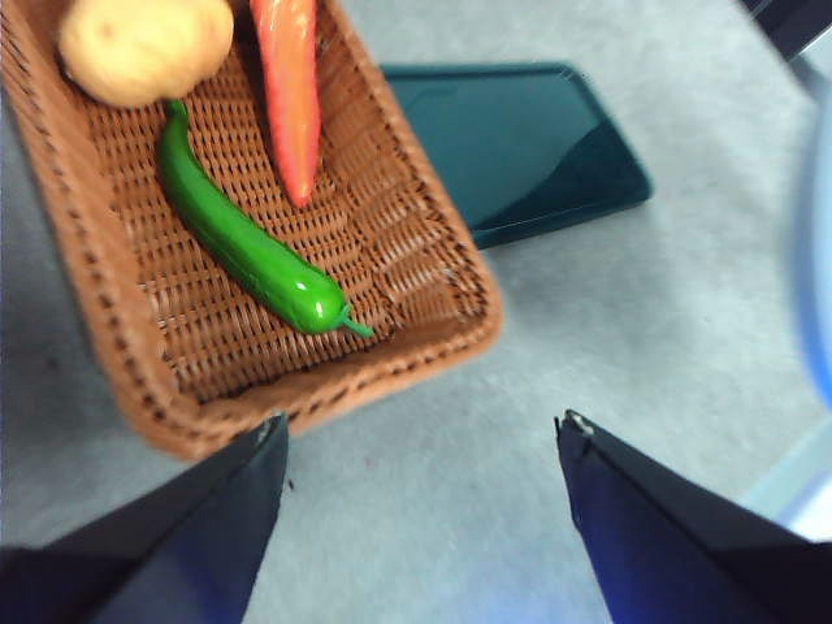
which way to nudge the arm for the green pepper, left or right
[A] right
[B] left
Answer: B
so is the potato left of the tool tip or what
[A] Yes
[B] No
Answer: A
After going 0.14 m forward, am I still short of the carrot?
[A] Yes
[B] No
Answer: A
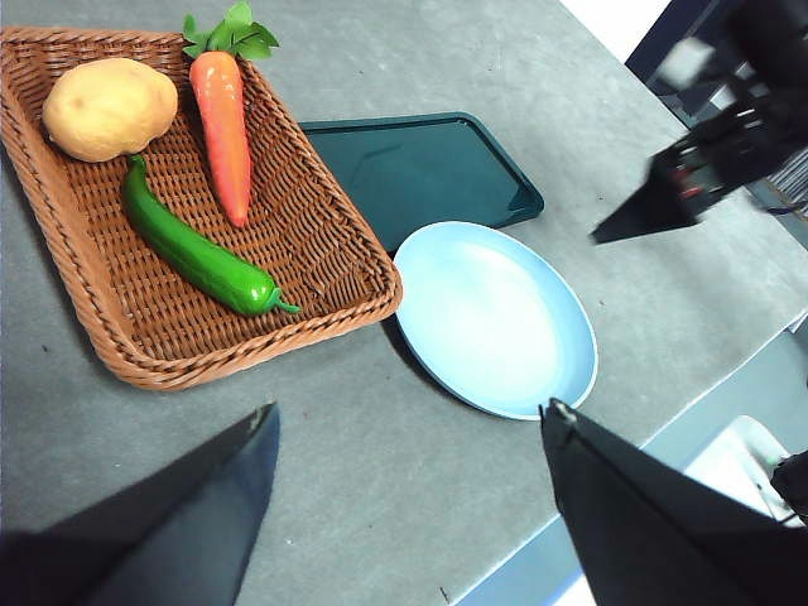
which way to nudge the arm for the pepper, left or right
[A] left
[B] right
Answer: A
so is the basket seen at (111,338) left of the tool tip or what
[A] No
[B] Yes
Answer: B
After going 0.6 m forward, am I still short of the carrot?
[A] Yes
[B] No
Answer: B
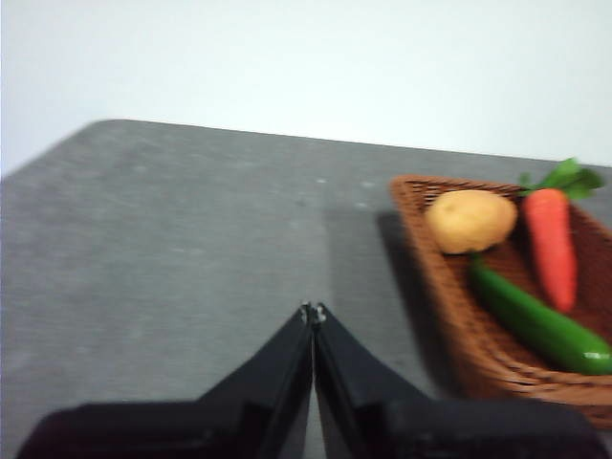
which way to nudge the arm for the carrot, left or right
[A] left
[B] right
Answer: B
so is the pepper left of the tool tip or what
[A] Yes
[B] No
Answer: B
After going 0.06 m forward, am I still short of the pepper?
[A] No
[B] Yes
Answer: B
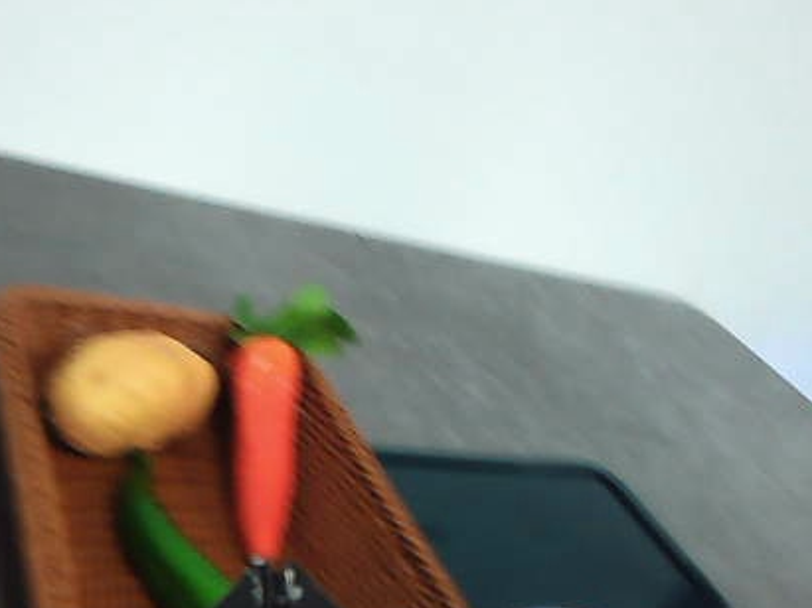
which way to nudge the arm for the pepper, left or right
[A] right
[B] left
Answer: B
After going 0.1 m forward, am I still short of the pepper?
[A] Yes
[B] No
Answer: A
